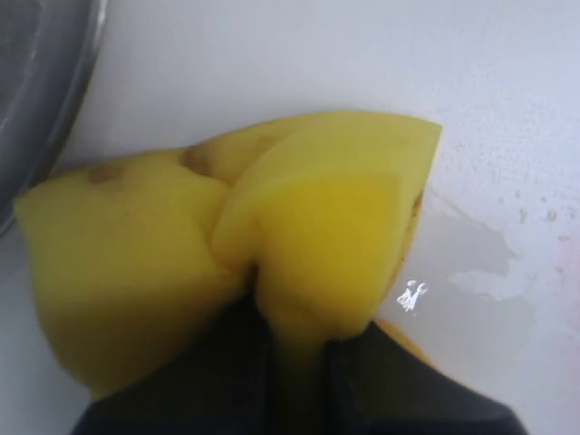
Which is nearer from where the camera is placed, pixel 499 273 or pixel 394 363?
pixel 394 363

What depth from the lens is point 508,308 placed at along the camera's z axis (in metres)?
0.13

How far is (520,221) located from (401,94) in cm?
4.8

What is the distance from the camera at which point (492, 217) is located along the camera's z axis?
0.12 m

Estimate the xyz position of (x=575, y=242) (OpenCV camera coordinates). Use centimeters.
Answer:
(7.8, 1.2, 12.3)

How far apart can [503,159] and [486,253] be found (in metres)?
0.03

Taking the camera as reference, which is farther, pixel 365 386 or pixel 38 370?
pixel 38 370

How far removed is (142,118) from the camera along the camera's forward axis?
12.3 centimetres

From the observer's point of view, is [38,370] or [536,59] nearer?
[536,59]

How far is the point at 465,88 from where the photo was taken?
115mm

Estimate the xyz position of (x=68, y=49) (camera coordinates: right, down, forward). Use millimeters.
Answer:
(-55, -38, 114)

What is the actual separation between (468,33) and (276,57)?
4.8 centimetres

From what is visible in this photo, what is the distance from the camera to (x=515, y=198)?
121 millimetres

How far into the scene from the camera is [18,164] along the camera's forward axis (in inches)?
4.81

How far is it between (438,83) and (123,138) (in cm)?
8.5

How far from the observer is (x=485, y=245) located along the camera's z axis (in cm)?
12.5

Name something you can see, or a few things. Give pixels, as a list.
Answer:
- wet film [473, 250]

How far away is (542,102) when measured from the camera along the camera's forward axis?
11.5 centimetres
